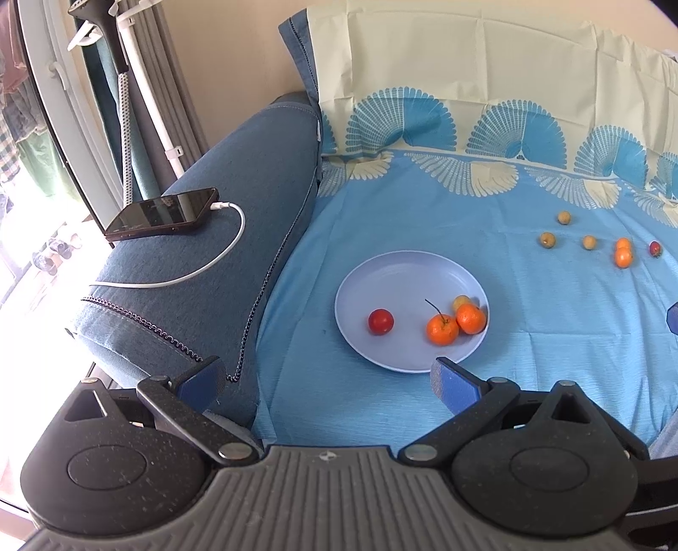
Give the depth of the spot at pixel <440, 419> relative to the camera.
About 29.8 centimetres.
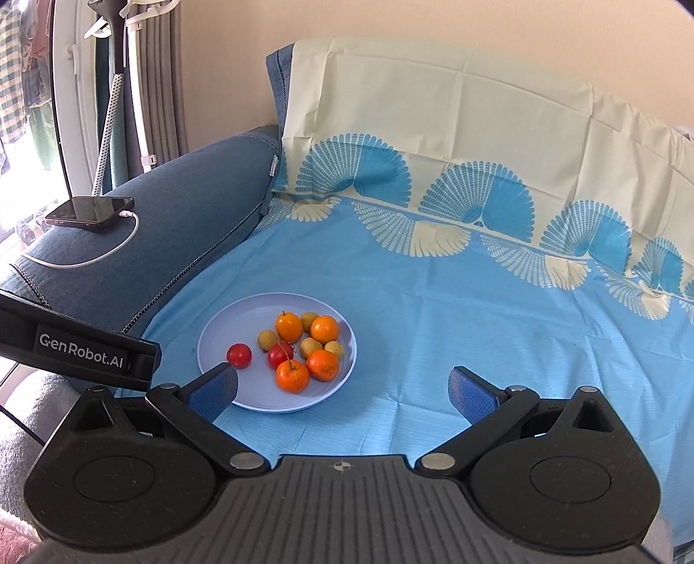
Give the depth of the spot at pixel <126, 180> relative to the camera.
About 76.7 centimetres.
